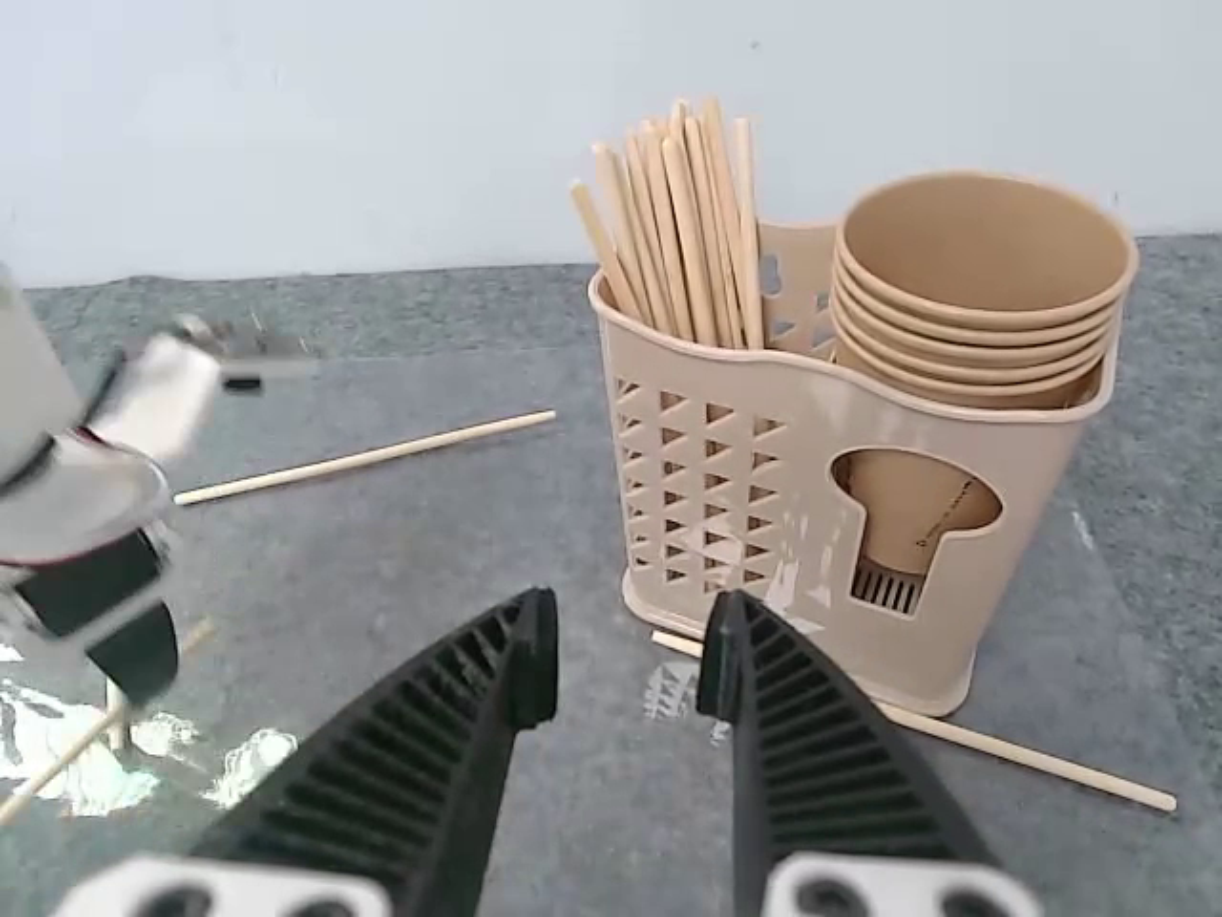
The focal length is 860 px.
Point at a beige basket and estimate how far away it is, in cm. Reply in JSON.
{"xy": [732, 438], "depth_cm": 26.6}
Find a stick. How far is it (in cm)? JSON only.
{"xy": [363, 459], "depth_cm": 43.4}
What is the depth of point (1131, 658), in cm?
34.0
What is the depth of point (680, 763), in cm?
31.9
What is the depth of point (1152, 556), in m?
0.37
